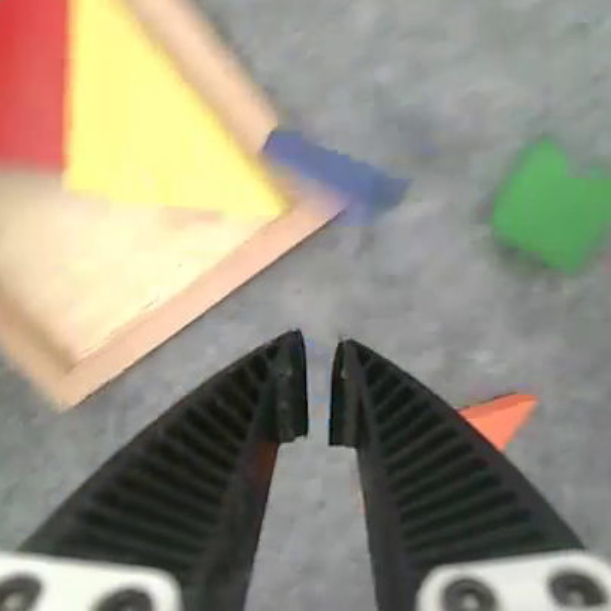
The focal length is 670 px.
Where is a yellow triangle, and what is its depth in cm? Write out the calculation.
Position in the image: (147, 141)
Edges: (67, 183), (186, 82)
Size in the image = √((186 - 67)² + (183 - 82)²) = 156 px
Physical size ≈ 5.1 cm
Depth = focal length · physical size / size in the image = 670 · 5.1 / 156 = 21.9 cm
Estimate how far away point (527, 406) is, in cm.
25.2
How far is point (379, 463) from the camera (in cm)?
9.9
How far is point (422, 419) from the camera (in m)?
0.11
